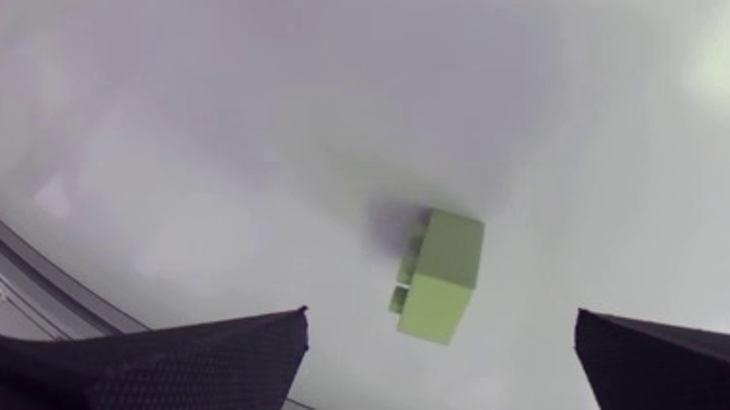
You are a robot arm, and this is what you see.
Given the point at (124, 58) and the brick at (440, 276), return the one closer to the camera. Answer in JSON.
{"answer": "brick at (440, 276)"}
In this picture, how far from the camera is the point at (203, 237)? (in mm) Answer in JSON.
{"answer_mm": 200}
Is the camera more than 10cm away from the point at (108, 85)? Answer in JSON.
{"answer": true}
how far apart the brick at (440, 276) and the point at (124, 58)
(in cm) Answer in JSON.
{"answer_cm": 14.8}
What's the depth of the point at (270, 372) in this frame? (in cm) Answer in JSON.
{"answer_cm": 8.9}
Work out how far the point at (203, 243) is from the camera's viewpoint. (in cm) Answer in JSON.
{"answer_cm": 20.2}
